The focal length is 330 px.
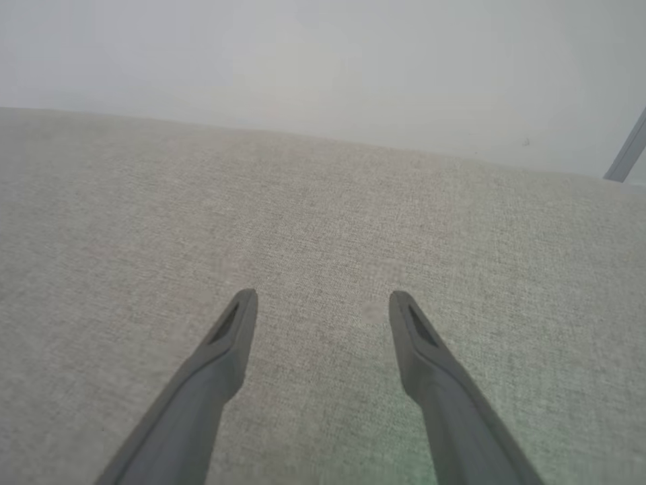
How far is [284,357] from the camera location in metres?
0.137

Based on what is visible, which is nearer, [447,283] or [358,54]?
[447,283]

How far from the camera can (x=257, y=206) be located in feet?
0.699

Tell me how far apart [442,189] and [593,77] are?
11.40 inches

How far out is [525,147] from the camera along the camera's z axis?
42.5 centimetres

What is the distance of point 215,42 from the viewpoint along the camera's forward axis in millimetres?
446

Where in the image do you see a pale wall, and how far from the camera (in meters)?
(292, 61), 0.437 meters

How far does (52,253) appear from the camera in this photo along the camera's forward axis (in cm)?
18.5

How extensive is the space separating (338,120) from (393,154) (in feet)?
0.692

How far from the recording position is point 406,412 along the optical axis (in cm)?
12.2

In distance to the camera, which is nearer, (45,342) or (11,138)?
(45,342)

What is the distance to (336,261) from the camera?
177 millimetres

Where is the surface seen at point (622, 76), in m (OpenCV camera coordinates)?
(0.329, -0.183, 0.356)

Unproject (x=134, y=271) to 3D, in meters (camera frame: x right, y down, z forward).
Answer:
(-0.098, 0.015, 0.172)

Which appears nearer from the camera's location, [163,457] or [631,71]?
[163,457]

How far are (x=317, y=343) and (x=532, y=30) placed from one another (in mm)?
411

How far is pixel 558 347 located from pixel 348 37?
398 millimetres

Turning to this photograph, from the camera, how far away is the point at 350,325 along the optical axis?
5.84 inches
